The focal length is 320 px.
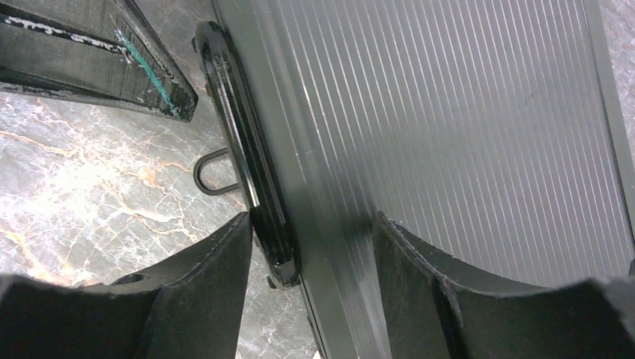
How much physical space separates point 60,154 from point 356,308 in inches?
8.25

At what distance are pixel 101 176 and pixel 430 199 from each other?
0.684ft

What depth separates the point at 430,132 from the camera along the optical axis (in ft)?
0.523

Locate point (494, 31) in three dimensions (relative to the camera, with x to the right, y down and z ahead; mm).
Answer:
(93, -78, 166)

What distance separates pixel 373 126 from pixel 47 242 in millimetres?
220

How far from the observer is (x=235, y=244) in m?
0.111

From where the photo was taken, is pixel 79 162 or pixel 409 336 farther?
pixel 79 162

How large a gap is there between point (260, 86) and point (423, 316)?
111mm

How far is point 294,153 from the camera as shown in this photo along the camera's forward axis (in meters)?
0.144

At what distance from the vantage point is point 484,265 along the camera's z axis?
168 millimetres

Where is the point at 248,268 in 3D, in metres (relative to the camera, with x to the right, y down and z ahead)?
(-0.028, 0.036, 0.131)

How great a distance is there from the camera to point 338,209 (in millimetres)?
149

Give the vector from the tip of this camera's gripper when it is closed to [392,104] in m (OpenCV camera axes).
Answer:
(0.038, -0.053, 0.005)

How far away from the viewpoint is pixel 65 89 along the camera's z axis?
0.121m

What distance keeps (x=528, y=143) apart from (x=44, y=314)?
201mm

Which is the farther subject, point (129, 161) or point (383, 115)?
point (129, 161)

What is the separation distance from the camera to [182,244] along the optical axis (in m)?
0.227

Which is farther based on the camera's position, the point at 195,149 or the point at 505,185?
the point at 195,149

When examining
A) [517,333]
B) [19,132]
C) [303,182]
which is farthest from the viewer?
[19,132]

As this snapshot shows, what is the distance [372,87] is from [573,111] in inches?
4.70

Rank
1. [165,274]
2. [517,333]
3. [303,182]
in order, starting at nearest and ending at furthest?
1. [517,333]
2. [165,274]
3. [303,182]

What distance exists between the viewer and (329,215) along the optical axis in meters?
0.148

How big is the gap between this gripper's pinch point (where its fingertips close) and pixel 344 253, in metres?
0.023

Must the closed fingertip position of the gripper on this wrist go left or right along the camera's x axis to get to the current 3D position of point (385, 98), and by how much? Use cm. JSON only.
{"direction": "right", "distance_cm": 3.5}

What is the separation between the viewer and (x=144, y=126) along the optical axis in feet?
0.722

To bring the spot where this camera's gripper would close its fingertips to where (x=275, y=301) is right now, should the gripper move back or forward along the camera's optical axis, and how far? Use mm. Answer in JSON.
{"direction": "forward", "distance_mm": 93}

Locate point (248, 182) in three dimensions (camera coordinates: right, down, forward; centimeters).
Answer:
(-3.0, 0.1, 14.4)
